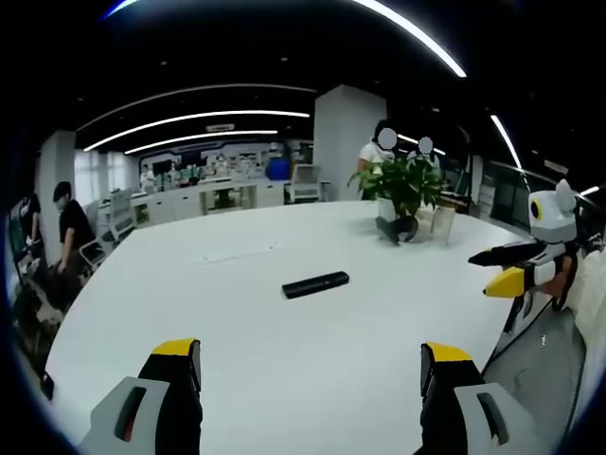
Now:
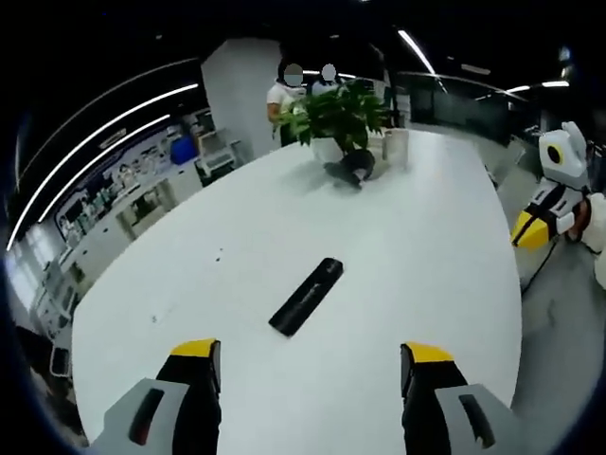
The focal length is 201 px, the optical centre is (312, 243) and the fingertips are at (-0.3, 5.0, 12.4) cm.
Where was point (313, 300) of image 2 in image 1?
[319, 288]
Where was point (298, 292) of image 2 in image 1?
[312, 280]
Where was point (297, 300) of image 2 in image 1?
[309, 283]
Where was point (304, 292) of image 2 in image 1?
[316, 281]
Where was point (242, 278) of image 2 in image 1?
[281, 262]
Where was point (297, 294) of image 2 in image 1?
[311, 280]
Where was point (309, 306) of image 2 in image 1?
[314, 289]
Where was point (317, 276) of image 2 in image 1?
[330, 278]
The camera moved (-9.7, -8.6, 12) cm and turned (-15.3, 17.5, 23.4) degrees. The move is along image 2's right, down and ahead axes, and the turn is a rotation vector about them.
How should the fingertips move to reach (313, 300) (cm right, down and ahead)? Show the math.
Same point in image 1: (319, 288)
Lens distortion: small
Corrected for the turn = (319, 288) rotated by (15.3, -17.5, -23.4) degrees = (265, 241)
Shift in y = 241 - 300 = -59 px
Pixels from centre = 241 - 243 = -2 px
Depth = (focal length * move down - pixels from centre * move ahead) / shift = (201 * (-8.6) - (-2) * 12) / (-59) = (-1728.6 - (-24)) / (-59) = -1704.6 / (-59) = 28.9 cm
Right of the camera: about 0.2 cm
Down from the camera: about 8.4 cm
Offset = (right, down, depth) - fingertips = (0.2, 8.4, 28.9) - (-0.3, 5.0, 12.4) = (0.5, 3.4, 16.5) cm
Would the fingertips close on that exact spot? no
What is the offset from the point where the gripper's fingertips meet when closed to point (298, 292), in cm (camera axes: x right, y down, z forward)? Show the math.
Same point in image 1: (312, 280)
Lens distortion: small
Corrected for the turn = (312, 280) rotated by (15.3, -17.5, -23.4) degrees = (255, 237)
Shift in y = 237 - 292 = -55 px
Pixels from centre = 237 - 243 = -6 px
Depth = (focal length * move down - pixels from centre * move ahead) / shift = (201 * (-8.6) - (-6) * 12) / (-55) = (-1728.6 - (-72)) / (-55) = -1656.6 / (-55) = 30.1 cm
Right of the camera: about -2.2 cm
Down from the camera: about 7.6 cm
Offset = (right, down, depth) - fingertips = (-2.2, 7.6, 30.1) - (-0.3, 5.0, 12.4) = (-1.9, 2.6, 17.7) cm
Would the fingertips close on that exact spot? no
